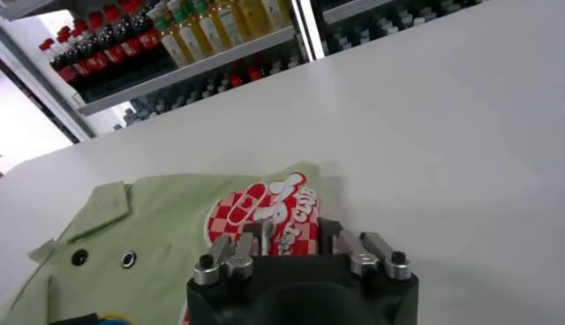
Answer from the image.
(1) How far off is pixel (221, 62) from whoever took this picture? Tell me briefly.
Solution: 38.9 in or so.
(2) Which is closest to the camera between pixel (254, 116) and pixel (21, 156)? Tell me briefly.
Solution: Pixel (254, 116).
(3) Find the depth of pixel (193, 94). Tell me briefly.
Solution: Maybe 47.2 in.
(4) Work out which of pixel (23, 262) and pixel (210, 112) is closer to the camera. Tell me briefly.
Solution: Pixel (23, 262).
(5) How far does the camera sit from pixel (474, 71)? Answer in a sentence.
Solution: It's about 11.7 in away.
